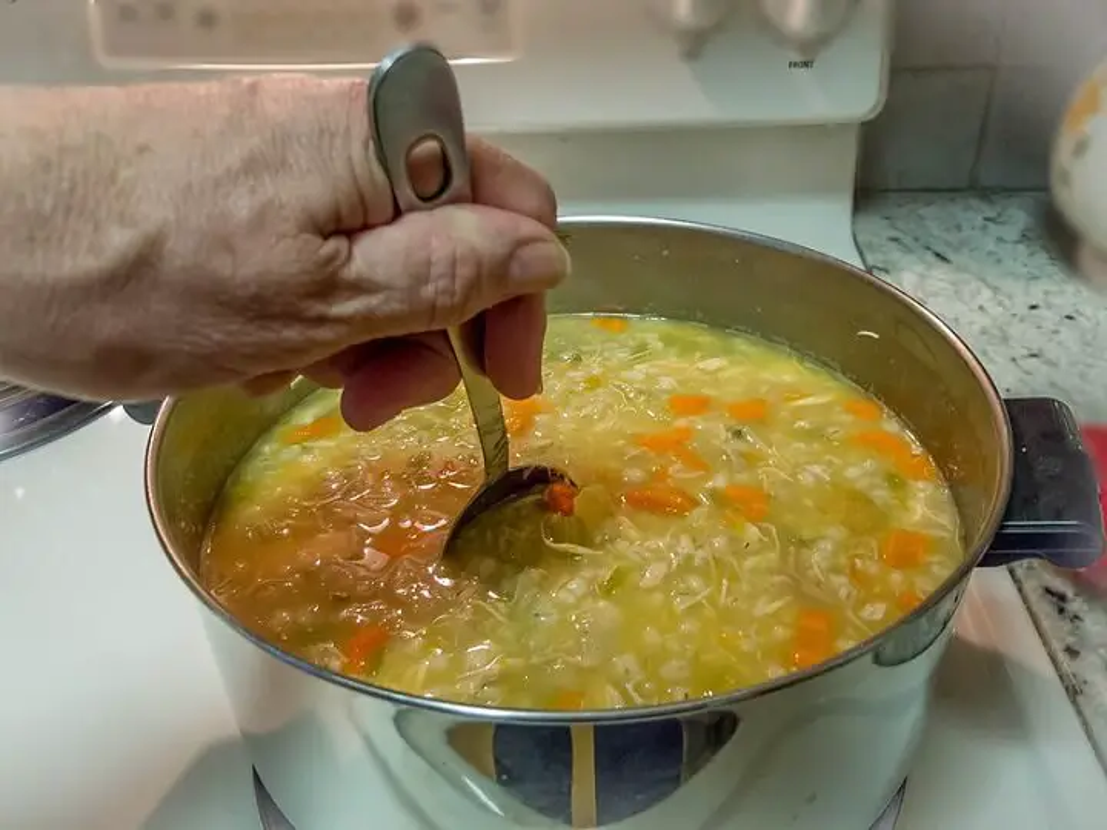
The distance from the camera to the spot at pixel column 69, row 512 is 0.626m.
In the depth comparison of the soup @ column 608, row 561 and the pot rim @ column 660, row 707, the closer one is the pot rim.
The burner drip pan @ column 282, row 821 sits 0.527m from the camera.
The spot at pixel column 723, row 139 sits 0.712m from the camera.
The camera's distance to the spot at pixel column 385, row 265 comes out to 0.443m.
